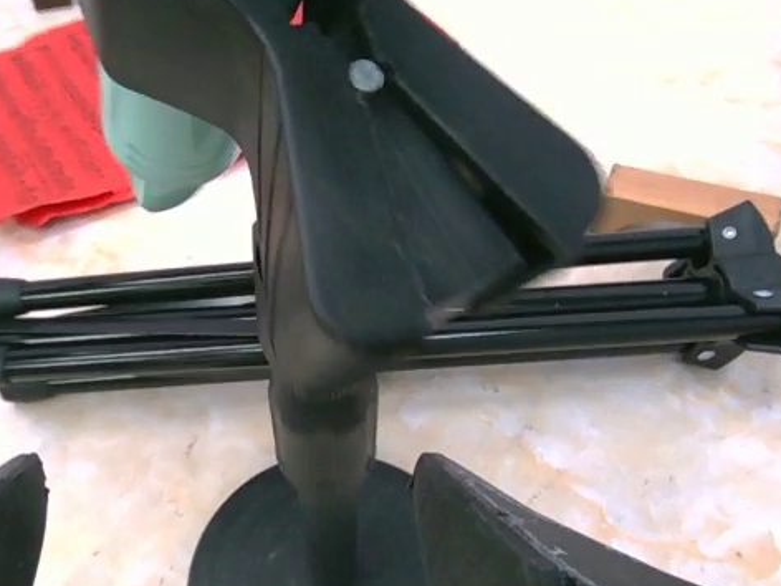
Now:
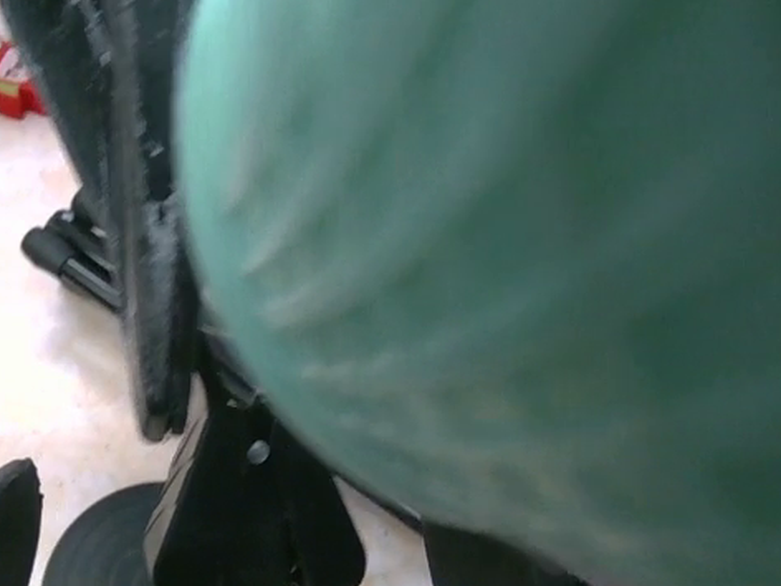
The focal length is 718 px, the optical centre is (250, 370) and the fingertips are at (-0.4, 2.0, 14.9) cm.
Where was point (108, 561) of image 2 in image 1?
[253, 576]
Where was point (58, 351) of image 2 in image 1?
[60, 461]
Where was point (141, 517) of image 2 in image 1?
[262, 515]
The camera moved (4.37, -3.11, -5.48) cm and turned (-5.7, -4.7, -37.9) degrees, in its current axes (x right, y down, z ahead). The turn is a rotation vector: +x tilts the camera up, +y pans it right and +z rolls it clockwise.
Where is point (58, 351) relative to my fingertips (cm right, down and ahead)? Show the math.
In image 1: (60, 461)
Lens distortion: small
Corrected for the turn = (60, 461) rotated by (5.7, 4.7, 37.9) degrees = (125, 279)
Disparity in y = 279 − 351 = -72 px
Pixels from centre = 279 − 370 = -91 px
Depth = (focal length × move down − pixels from centre × move ahead) / disparity = (718 × (-3.11) − (-91) × (-5.48)) / (-72) = (-2232.98 − 498.68) / (-72) = -2731.66 / (-72) = 37.9 cm
Right of the camera = (x − centre x) × depth / focal length = (58 − 250) × 37.9 / 718 = -10.1 cm
Down from the camera = (y − centre y) × depth / focal length = (351 − 370) × 37.9 / 718 = -1.0 cm
From the fingertips = (right, down, depth) − fingertips = (-10.1, -1.0, 37.9) − (-0.4, 2.0, 14.9) = (-9.7, -3.0, 23.0) cm
Between the fingers? no
